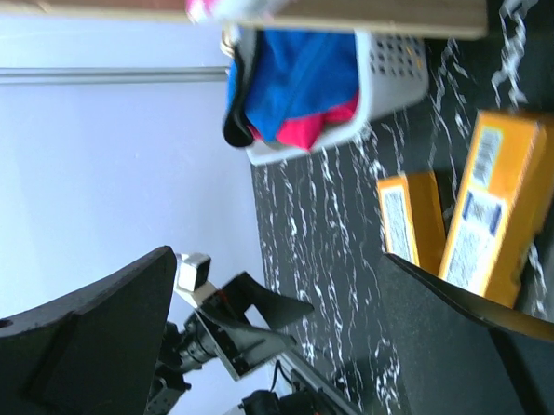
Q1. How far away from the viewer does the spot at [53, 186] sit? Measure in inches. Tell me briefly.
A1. Estimated at 33.4 inches.

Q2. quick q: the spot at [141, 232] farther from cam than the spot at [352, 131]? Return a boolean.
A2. True

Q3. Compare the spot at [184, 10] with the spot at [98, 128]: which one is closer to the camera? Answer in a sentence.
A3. The spot at [184, 10] is closer to the camera.

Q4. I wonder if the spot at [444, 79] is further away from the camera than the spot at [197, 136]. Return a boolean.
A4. False

